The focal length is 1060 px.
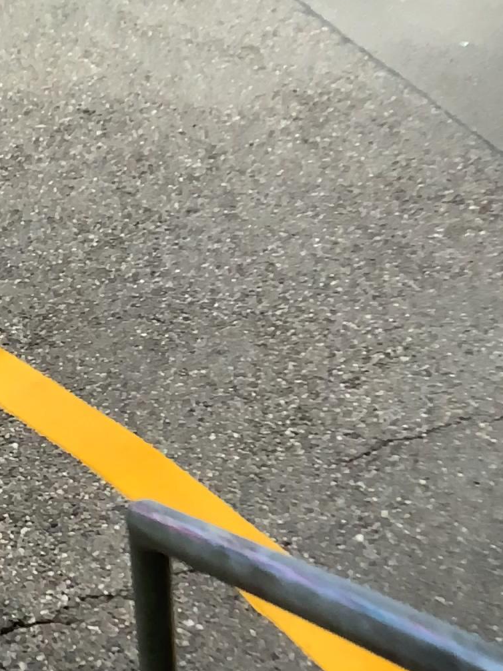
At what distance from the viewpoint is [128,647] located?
2.17 metres

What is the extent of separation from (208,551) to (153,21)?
4.30 m

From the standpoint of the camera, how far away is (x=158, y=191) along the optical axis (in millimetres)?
3642

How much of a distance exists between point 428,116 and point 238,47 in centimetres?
101

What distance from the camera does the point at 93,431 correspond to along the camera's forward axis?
258 centimetres

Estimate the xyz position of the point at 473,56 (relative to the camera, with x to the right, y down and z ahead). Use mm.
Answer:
(980, -1232, 4612)

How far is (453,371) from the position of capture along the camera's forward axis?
286cm

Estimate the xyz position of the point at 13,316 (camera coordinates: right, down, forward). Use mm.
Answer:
(-680, -54, 3074)

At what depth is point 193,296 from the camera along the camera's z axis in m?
3.16

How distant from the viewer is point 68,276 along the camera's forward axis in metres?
3.24

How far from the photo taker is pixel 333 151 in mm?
3873

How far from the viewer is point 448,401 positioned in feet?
9.07

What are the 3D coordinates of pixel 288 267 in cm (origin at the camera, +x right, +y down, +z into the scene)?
(12, -21, 328)

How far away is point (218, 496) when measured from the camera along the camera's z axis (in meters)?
2.49
